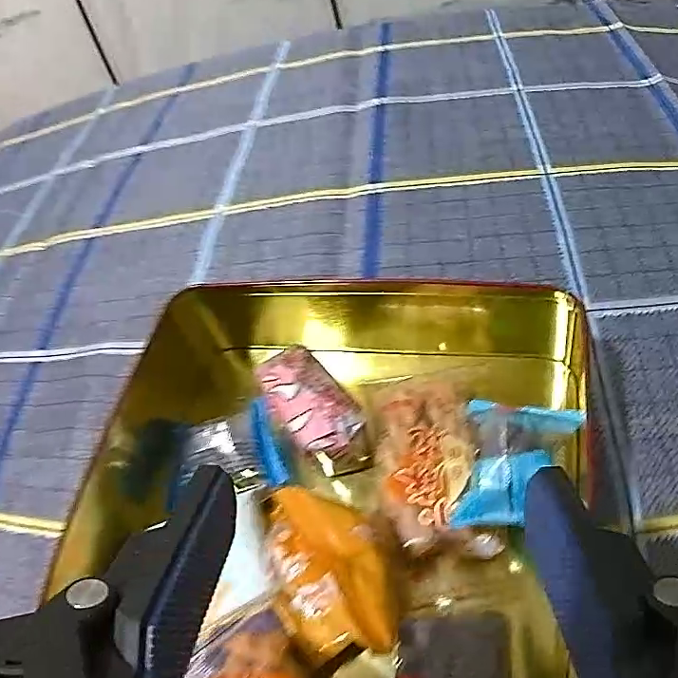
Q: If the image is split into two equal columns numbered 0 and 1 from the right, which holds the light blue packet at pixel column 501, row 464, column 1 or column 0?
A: Column 0.
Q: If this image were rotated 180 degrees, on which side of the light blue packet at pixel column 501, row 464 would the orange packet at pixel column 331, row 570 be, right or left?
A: Right.
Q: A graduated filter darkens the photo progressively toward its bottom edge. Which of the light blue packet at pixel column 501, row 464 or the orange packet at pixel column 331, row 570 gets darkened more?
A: The orange packet.
